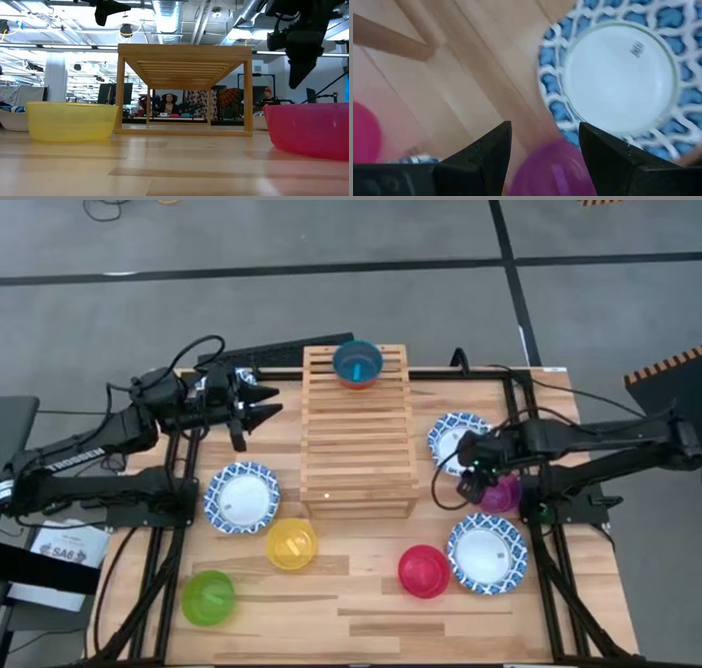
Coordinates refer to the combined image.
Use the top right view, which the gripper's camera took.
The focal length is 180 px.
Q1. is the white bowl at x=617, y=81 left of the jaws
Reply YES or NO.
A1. NO.

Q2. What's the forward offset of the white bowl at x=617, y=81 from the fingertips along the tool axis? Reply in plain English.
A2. For the fingertips to be even with the white bowl at x=617, y=81, the arm must advance 0.09 m.

